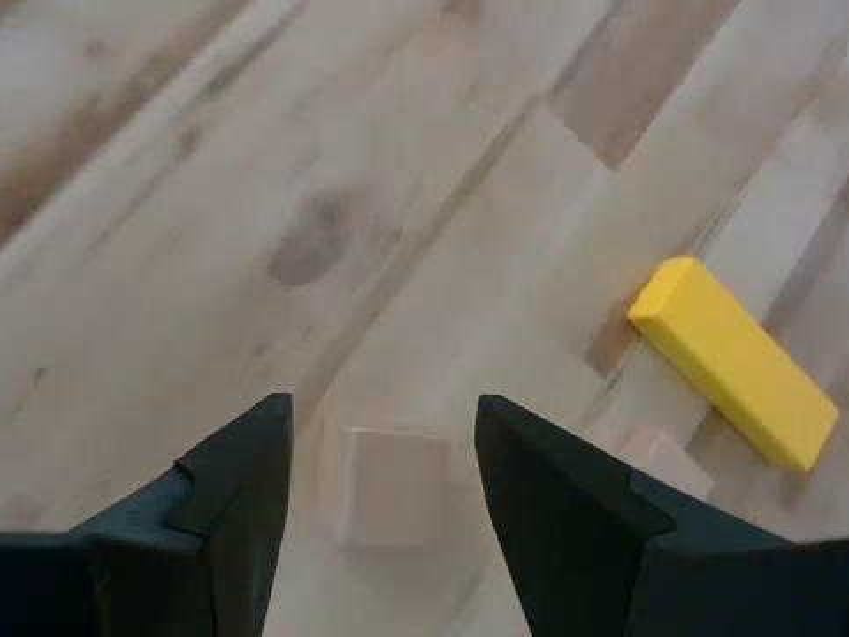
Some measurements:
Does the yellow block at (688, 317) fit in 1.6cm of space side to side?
No

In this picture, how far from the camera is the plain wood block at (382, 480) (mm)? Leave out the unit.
183

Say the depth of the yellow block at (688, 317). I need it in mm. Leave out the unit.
200

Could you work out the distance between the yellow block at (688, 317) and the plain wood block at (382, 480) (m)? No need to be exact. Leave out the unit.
0.12

